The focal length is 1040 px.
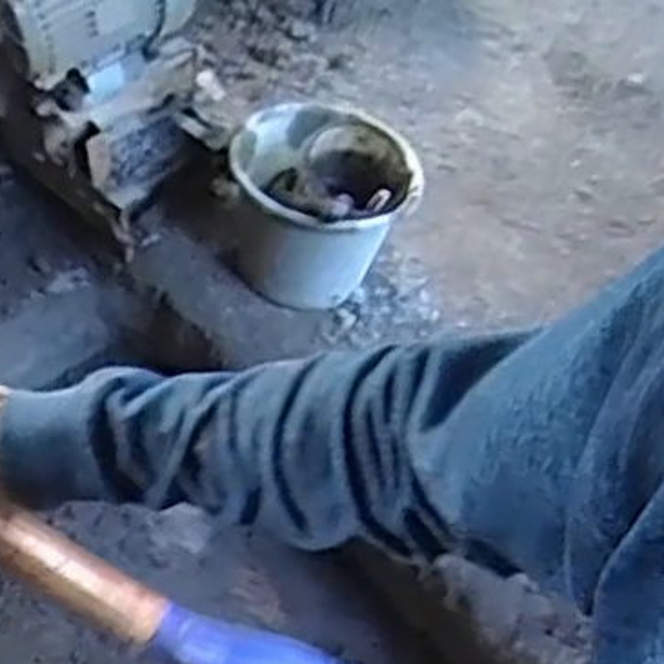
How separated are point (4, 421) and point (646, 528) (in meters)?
0.38

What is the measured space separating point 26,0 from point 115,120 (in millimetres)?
238

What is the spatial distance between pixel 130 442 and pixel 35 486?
5.9 cm

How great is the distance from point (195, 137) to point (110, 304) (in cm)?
27.8

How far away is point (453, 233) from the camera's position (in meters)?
1.64

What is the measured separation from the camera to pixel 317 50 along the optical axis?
1906 millimetres

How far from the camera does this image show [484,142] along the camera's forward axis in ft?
5.84

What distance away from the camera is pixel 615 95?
1.87 m

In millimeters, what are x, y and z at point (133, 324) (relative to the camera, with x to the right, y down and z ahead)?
(-307, -10, 1582)

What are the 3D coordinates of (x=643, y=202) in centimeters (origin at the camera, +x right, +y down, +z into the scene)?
(46.7, -19.1, 171.0)

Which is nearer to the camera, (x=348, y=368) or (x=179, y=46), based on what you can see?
(x=348, y=368)

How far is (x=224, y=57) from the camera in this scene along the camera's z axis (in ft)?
6.18

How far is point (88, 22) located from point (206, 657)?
3.161 ft

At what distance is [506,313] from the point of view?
5.136ft

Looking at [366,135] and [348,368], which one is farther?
[366,135]

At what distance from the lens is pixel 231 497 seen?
52.7 cm

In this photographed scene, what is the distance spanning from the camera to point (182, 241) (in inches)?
59.27

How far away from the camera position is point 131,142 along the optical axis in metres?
1.53

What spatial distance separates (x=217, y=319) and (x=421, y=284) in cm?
30.4

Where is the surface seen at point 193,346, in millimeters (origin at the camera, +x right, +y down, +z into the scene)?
(-214, 23, 1585)
